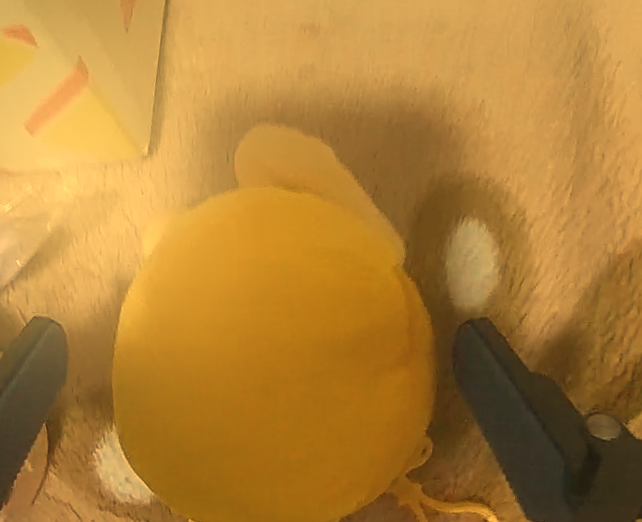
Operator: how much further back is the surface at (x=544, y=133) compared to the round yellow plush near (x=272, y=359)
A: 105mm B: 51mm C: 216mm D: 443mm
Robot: B
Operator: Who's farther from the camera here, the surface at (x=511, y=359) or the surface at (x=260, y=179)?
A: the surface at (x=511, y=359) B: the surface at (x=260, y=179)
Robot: B
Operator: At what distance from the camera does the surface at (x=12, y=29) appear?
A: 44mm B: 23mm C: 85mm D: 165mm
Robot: C
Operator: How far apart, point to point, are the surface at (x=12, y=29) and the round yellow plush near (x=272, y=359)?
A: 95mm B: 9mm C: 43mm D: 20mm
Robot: A
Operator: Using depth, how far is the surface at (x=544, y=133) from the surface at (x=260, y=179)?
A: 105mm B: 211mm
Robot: A
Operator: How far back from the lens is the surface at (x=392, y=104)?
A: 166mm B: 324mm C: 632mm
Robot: A
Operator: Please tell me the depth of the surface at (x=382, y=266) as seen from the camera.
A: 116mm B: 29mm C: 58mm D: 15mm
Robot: A
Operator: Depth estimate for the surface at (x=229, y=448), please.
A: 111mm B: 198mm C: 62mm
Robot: A
